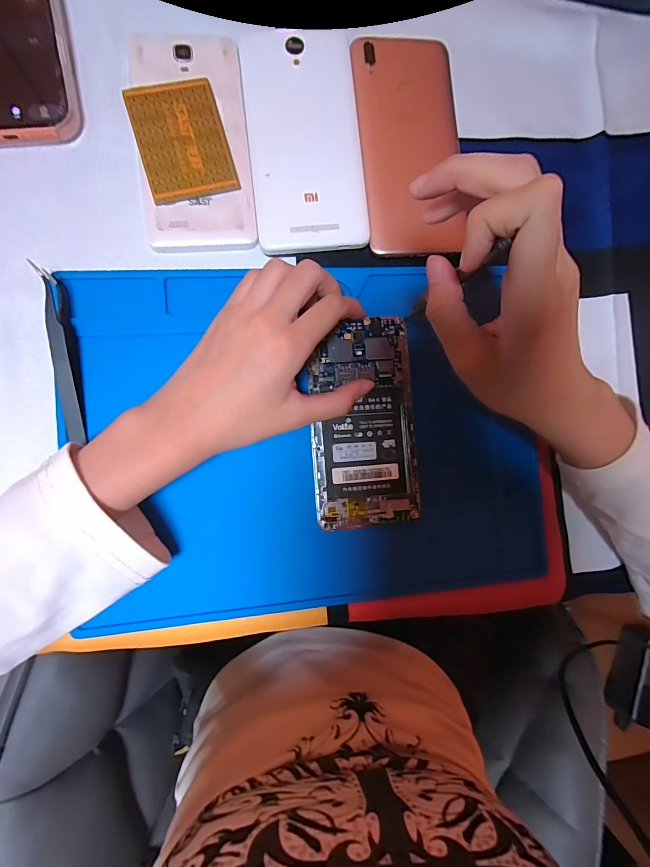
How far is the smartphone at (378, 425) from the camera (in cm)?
24.3
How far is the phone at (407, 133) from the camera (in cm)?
25.0
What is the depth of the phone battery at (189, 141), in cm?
23.2
